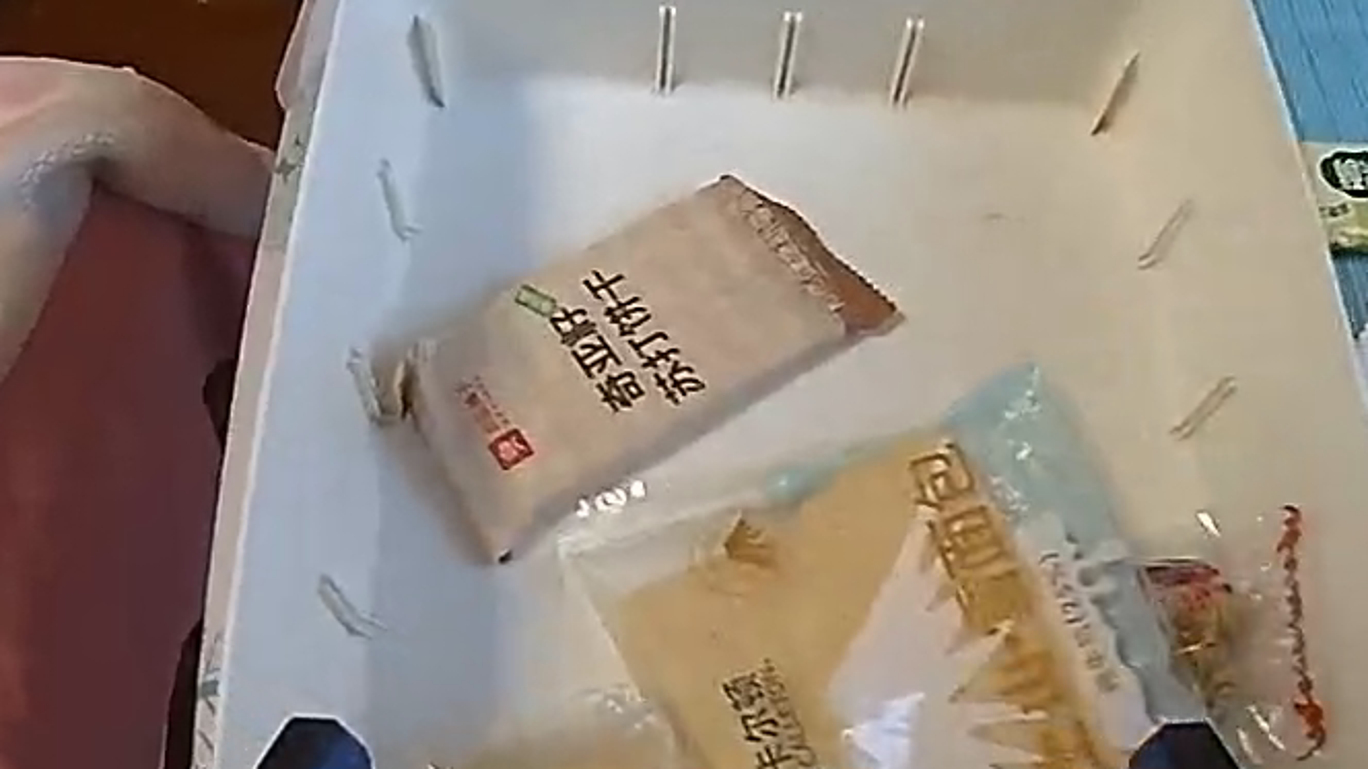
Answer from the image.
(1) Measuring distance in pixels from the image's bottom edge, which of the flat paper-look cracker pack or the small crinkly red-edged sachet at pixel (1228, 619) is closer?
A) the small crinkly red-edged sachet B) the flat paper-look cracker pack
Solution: A
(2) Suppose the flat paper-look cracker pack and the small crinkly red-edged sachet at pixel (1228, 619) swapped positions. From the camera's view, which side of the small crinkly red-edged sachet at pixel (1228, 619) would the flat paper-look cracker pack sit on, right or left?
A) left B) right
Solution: B
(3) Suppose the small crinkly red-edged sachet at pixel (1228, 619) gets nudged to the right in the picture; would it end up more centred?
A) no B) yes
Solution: A
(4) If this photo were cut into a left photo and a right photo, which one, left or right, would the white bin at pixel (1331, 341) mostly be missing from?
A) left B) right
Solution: A
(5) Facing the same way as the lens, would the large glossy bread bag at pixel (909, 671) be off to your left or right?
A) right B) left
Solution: A
